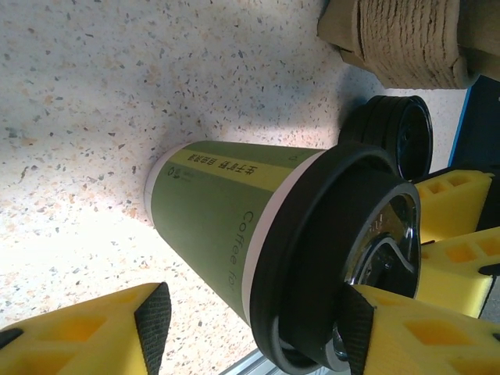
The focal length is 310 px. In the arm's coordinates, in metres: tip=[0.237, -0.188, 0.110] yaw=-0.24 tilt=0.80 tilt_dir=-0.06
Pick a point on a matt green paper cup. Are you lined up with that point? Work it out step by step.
Matt green paper cup: at (245, 211)
Spot straight below the gripper: (254, 298)
Gap right in the image ≈ 0.010 m, after correcting for the viewing angle (in raw pixels, the point is left of the landing spot)
Gap up in the image ≈ 0.021 m
Image right, in the arm's axes = (cos(yaw), sin(yaw)) = (cos(-0.24), sin(-0.24)) = (0.971, -0.238)
Image up, in the arm's axes = (-sin(yaw), cos(yaw)) = (0.238, 0.971)
Move = gap right × image right + gap up × image up = 0.010 × (0.971, -0.238) + 0.021 × (0.238, 0.971) = (0.015, 0.018) m
Goal = tip + move = (0.237, -0.188) + (0.015, 0.018) = (0.252, -0.170) m
Length of the move = √(0.015² + 0.018²) = 0.023 m
Lined up (within 0.02 m)? 0.023 ≥ 0.02, so no
